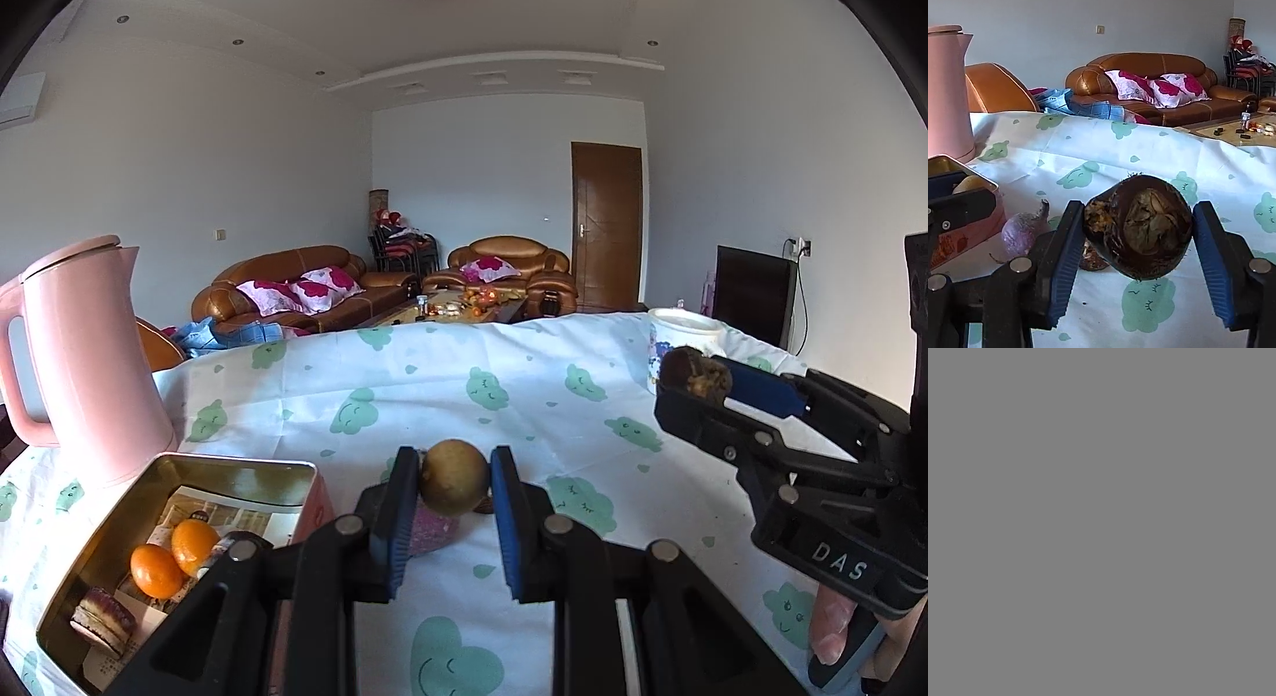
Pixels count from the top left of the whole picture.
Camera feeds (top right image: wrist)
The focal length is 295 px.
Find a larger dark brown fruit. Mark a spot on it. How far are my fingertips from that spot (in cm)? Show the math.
Where the fingertips would meet: pixel (1140, 213), depth ≈ 12.9 cm
Larger dark brown fruit: pixel (1138, 227), depth ≈ 10.4 cm
Ahead = object depth − fingertip depth = 10.4 − 12.9 = -2.5 cm
Right of the fingertips ≈ -0.1 cm
Down from the fingertips ≈ -0.2 cm
Straight-line distance = √(ahead² + right² + down²) = √((-2.5)² + (-0.1)² + (-0.2)²) = 2.5 cm
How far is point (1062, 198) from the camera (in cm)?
36.0
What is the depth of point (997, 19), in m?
2.24
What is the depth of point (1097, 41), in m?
2.97
